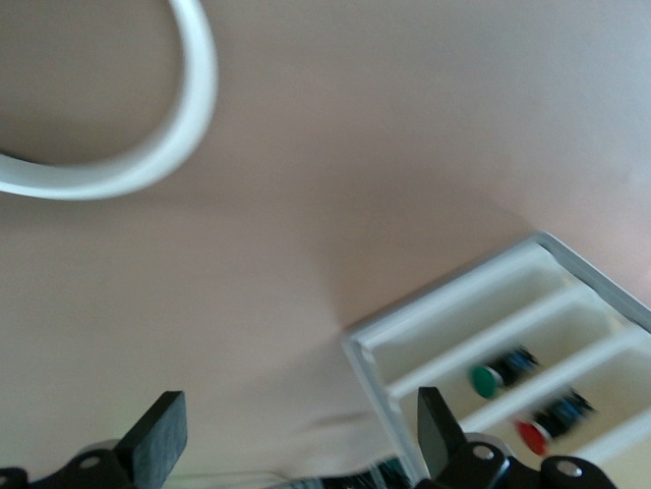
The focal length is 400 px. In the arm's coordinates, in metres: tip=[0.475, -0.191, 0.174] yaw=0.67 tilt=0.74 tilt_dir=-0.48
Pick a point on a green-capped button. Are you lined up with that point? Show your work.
Green-capped button: pixel (488, 379)
Spot straight below the gripper: (225, 177)
Gap right in the image ≈ 0.224 m
Gap up in the image ≈ -0.252 m
Image right, in the arm's axes = (cos(yaw), sin(yaw)) = (cos(0.67), sin(0.67)) = (0.784, 0.621)
Image up, in the arm's axes = (-sin(yaw), cos(yaw)) = (-0.621, 0.784)
Move = gap right × image right + gap up × image up = 0.224 × (0.784, 0.621) + (-0.252) × (-0.621, 0.784) = (0.332, -0.058) m
Target = tip + move = (0.475, -0.191) + (0.332, -0.058) = (0.807, -0.249) m
Distance to move = √(0.332² + (-0.058)²) = 0.337 m
Lined up (within 0.02 m)? 0.337 ≥ 0.02, so no
